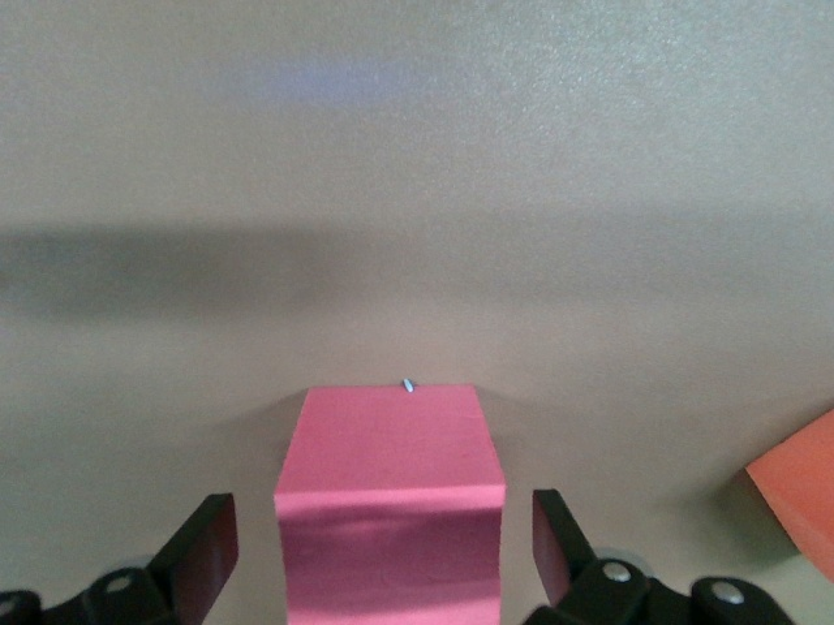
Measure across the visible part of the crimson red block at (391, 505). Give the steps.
True size ≈ 5.5 cm
Edge pixels: (275, 505), (503, 505)
Size in the image = 503 − 275 = 228 px
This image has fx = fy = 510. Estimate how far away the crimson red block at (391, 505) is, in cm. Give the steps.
Distance from the camera = focal length × true size / size in the image = 510 × 5.5 / 228 = 12.3 cm
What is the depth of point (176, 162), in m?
0.153
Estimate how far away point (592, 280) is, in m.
0.173
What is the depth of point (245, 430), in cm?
18.2
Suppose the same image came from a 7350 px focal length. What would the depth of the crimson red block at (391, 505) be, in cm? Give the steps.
Distance from the camera = focal length × true size / size in the image = 7350 × 5.5 / 228 = 177.3 cm
